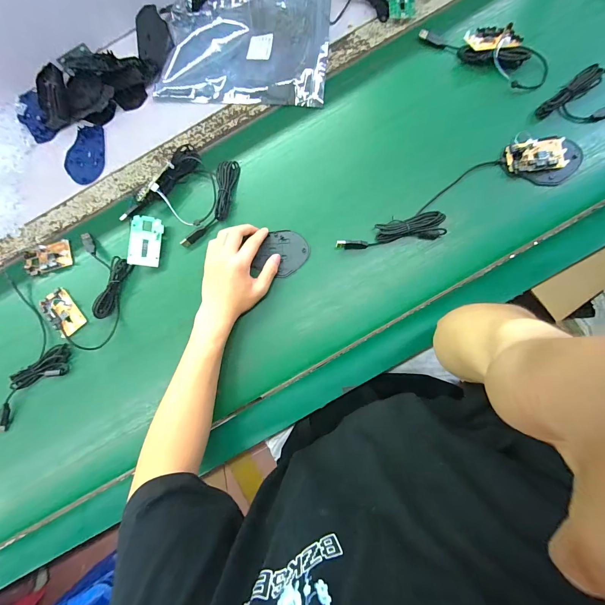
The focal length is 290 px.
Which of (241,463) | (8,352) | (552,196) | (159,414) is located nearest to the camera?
(159,414)

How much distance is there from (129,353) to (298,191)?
0.388 metres

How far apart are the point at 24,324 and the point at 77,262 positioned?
137mm

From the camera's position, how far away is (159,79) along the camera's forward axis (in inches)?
20.61

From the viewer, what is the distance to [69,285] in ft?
1.654

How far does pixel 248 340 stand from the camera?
454 mm

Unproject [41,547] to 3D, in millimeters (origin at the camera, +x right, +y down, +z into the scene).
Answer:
(-410, 386, 459)

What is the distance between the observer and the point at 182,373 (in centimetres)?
40.0

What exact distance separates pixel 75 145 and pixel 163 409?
0.511 metres

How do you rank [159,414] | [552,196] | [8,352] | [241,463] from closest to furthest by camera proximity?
[159,414] → [552,196] → [8,352] → [241,463]

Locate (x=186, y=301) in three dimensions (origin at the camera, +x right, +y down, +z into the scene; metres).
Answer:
(-0.194, -0.002, 0.489)

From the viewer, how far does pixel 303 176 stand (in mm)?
491

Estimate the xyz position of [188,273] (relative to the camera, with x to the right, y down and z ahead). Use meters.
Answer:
(-0.191, -0.049, 0.488)

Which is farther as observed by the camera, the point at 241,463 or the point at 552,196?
the point at 241,463

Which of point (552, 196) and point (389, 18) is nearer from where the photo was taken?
point (552, 196)

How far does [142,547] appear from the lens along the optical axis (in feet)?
0.890

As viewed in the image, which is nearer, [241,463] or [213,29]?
[213,29]

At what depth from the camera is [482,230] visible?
444mm

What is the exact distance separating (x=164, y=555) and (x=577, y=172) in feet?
2.353

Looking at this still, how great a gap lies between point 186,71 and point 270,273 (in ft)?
1.320

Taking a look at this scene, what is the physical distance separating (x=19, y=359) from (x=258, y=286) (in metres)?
0.429

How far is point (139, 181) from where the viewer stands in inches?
20.17

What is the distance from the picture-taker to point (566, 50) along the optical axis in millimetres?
525
